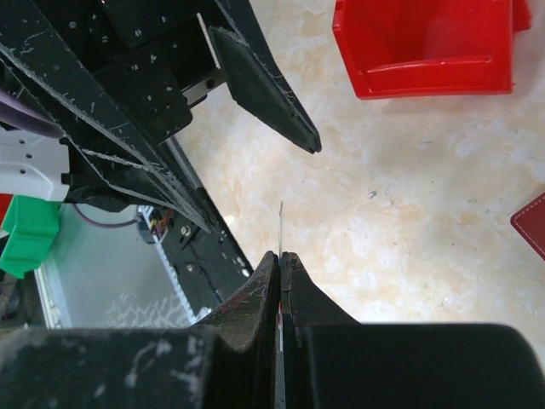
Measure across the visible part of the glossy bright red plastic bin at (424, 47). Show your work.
Real size ≈ 12.0 cm
Opposite edges: (340, 49), (512, 49)
Size in pixels = 512 − 340 = 172 px
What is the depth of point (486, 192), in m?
0.276
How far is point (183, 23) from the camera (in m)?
0.190
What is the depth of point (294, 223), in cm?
39.5
